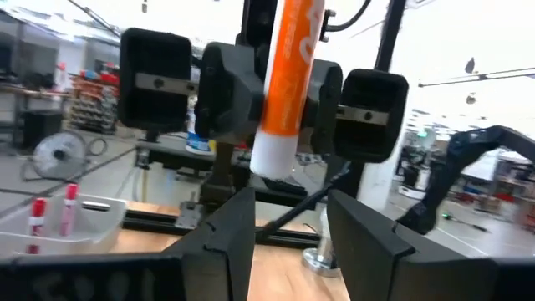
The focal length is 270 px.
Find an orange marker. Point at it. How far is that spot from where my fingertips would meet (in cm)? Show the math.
Where the fingertips would meet: pixel (295, 200), depth ≈ 11.0 cm
Orange marker: pixel (299, 12), depth ≈ 9.3 cm
Forward = object depth - fingertip depth = 9.3 - 11.0 = -1.7 cm
Right of the fingertips ≈ 0.0 cm
Down from the fingertips ≈ -6.8 cm
Distance = sqrt(forward^2 + right^2 + down^2) = sqrt((-1.7)^2 + 0.0^2 + (-6.8)^2) = 7.0 cm
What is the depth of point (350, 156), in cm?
19.4
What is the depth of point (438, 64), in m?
4.03
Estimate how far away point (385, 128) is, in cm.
19.4
